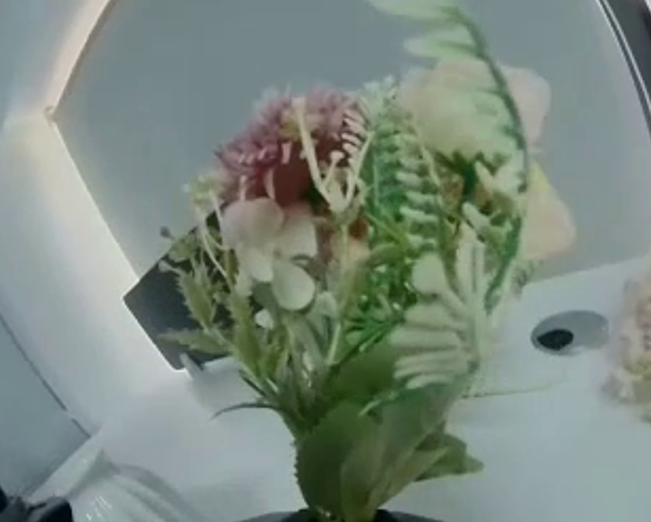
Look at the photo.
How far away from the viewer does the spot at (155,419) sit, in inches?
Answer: It's roughly 21 inches from the lens.
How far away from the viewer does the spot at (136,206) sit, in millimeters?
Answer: 848 millimeters from the camera.
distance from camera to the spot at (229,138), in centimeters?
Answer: Its depth is about 64 centimeters.
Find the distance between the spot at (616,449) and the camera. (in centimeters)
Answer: Roughly 10 centimeters from the viewpoint.
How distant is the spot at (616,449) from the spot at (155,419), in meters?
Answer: The distance is about 0.68 meters.
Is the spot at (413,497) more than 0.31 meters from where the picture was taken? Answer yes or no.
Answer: no
